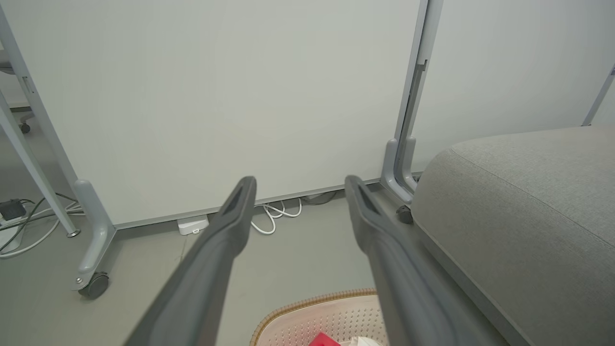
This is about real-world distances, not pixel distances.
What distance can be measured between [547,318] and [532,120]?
1.015 m

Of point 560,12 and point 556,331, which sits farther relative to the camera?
point 560,12

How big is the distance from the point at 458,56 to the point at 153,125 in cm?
94.0

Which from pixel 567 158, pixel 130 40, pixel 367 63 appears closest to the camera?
pixel 567 158

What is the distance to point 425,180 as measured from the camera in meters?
0.609

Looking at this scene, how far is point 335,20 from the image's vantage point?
0.605 meters

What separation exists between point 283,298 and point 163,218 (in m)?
0.453

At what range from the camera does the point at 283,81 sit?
643 mm

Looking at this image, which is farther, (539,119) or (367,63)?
(539,119)

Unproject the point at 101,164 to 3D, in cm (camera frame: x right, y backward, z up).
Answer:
(-54.9, -60.7, 0.3)

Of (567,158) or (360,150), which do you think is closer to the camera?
(567,158)

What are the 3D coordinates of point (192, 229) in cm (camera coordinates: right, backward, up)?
(-38.3, -77.4, -21.4)

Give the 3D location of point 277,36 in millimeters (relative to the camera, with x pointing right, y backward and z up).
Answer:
(-75, -585, 324)

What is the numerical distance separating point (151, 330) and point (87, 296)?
795mm

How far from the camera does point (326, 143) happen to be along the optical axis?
0.776 meters

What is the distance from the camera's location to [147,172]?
0.652m

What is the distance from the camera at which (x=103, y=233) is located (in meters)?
0.662

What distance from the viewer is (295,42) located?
603 millimetres

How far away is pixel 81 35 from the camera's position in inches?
18.62

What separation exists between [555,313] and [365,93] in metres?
0.632

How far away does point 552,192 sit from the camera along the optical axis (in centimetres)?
37.7

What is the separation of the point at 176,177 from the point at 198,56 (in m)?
0.346

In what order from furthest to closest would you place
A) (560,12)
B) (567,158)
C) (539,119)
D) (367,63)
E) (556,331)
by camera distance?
(539,119), (560,12), (367,63), (567,158), (556,331)
